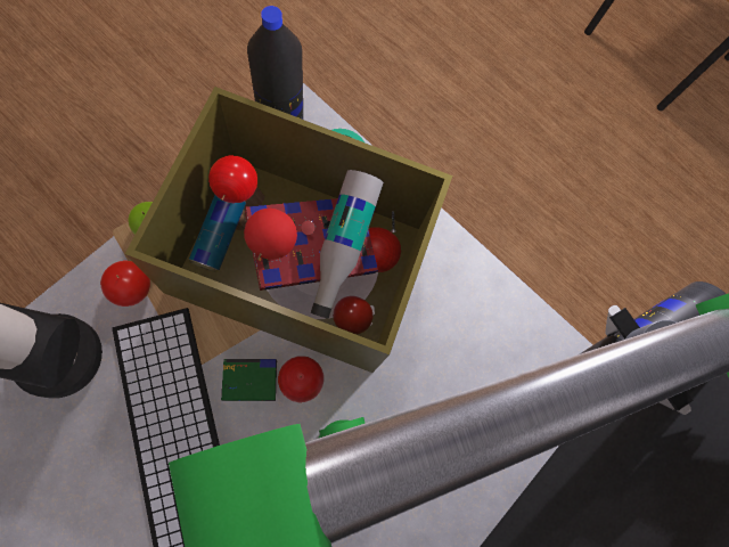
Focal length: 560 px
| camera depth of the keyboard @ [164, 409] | 92 cm. |
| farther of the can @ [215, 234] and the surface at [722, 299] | The can @ [215, 234]. |
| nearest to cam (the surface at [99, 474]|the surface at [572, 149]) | The surface at [99, 474]. |
